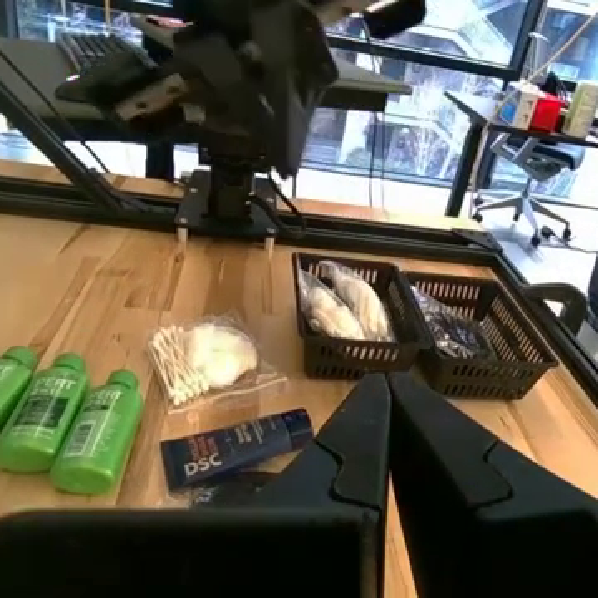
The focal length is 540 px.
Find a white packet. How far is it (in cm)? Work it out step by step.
Position in the image: (211, 367)
Edges: (156, 372), (258, 348)
Apparent span = sqrt((258 - 156)^2 + (372 - 348)^2) = 105 px
Physical span: about 8.5 cm
Distance = focal length * physical span / apparent span = 540 * 8.5 / 105 = 43.7 cm
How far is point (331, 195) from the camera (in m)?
3.34
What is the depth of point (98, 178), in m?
0.63
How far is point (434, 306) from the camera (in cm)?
54.1
